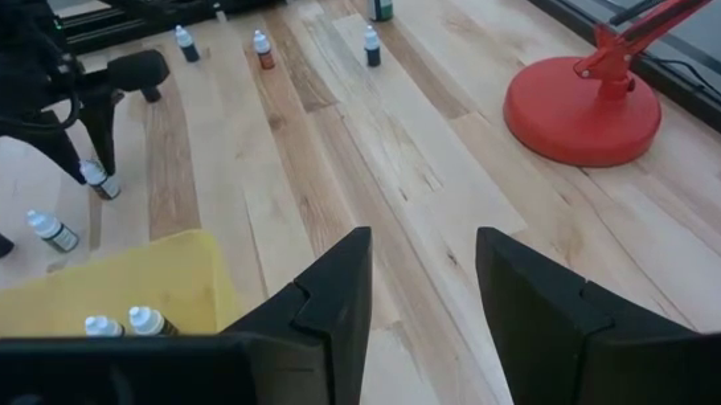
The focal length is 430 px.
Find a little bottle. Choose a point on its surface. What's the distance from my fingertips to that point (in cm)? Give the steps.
Where the fingertips would meet: pixel (425, 242), depth ≈ 10.9 cm
Little bottle: pixel (57, 234), depth ≈ 37.1 cm
Forward = object depth - fingertip depth = 37.1 - 10.9 = 26.2 cm
Right of the fingertips ≈ -29.5 cm
Down from the fingertips ≈ 3.9 cm
Total distance = √(forward² + right² + down²) = √(26.2² + (-29.5)² + 3.9²) = 39.6 cm
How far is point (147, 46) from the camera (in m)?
0.62
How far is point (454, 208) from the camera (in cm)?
38.2
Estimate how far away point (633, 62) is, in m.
0.49
